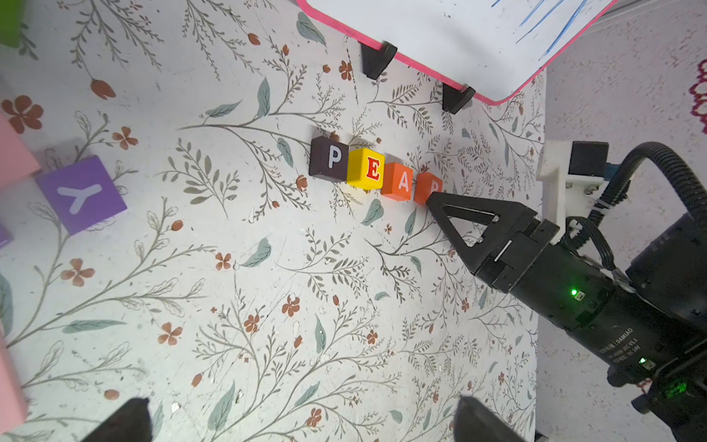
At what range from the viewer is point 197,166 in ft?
0.67

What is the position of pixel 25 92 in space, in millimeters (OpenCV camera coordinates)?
(-166, -61, 142)

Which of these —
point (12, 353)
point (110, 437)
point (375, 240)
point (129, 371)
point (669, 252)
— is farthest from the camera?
point (375, 240)

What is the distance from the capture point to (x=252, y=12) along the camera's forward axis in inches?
9.16

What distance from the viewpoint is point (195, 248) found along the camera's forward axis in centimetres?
20.1

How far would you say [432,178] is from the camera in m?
0.37

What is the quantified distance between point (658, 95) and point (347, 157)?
1.963 ft

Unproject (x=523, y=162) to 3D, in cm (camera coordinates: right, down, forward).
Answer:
(27.6, -8.9, 58.1)

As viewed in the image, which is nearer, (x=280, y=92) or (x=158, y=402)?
(x=158, y=402)

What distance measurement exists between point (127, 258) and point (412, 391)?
32.6 centimetres

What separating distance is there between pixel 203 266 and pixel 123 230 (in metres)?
0.05

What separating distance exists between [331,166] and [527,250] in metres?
0.17

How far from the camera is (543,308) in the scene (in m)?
0.29

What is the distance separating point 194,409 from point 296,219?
0.15 m

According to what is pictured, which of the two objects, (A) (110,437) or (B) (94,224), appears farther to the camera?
(B) (94,224)

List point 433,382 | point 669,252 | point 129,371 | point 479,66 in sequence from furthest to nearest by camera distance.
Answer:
point 433,382 → point 479,66 → point 669,252 → point 129,371

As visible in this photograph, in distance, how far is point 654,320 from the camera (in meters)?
0.27

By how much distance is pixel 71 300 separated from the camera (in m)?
0.15

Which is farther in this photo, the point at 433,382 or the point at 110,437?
the point at 433,382

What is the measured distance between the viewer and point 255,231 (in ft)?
0.76

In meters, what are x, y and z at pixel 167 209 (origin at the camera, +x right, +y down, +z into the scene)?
(-0.118, -0.007, 0.189)

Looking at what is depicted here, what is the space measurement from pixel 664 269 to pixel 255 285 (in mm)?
281

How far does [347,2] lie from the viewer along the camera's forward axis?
24.7cm
